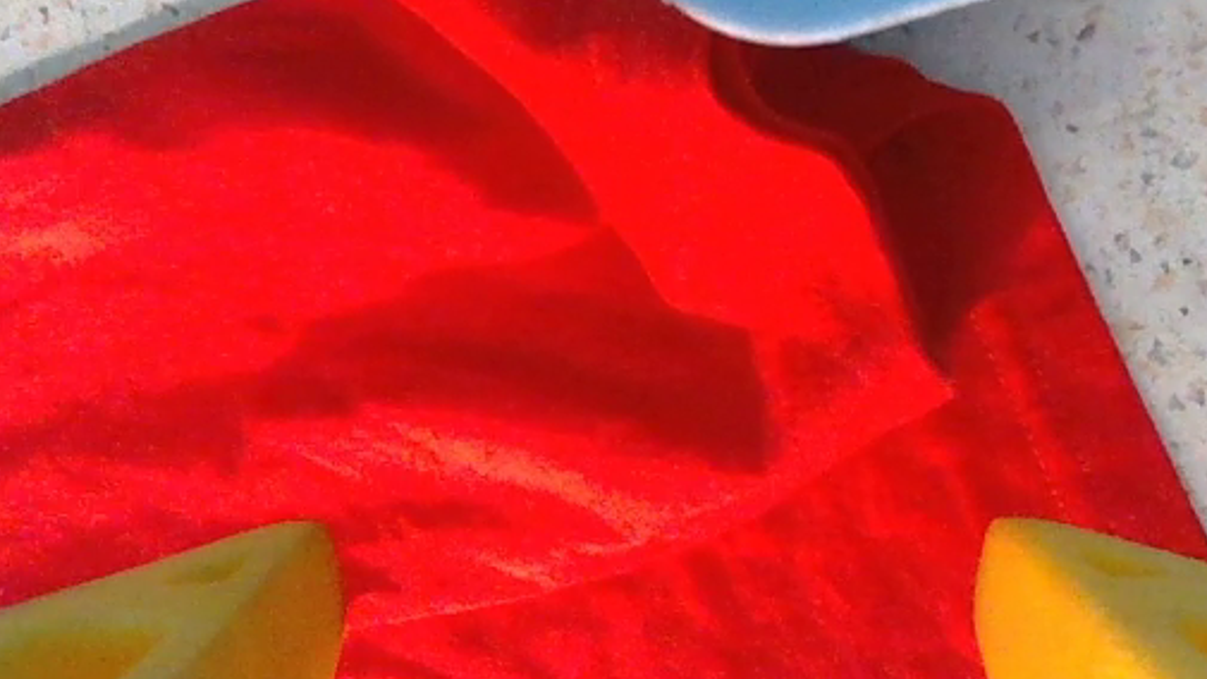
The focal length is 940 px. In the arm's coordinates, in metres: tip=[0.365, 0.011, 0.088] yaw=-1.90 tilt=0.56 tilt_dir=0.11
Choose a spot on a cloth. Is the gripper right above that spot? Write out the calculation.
Cloth: pixel (658, 343)
Going straight down, the gripper lands at: (733, 474)
Offset right in the image: about -0.014 m
Offset up in the image: about 0.017 m
Image right, in the arm's axes = (cos(yaw), sin(yaw)) = (cos(-1.90), sin(-1.90)) = (-0.323, -0.946)
Image up, in the arm's axes = (-sin(yaw), cos(yaw)) = (0.946, -0.323)
Move = offset right * image right + offset up * image up = -0.014 * (-0.323, -0.946) + 0.017 * (0.946, -0.323) = (0.021, 0.008) m
Goal = tip + move = (0.365, 0.011) + (0.021, 0.008) = (0.386, 0.019) m
Distance to move = sqrt(0.021^2 + 0.008^2) = 0.022 m
Lined up (within 0.02 m)? 0.022 >= 0.02, so no
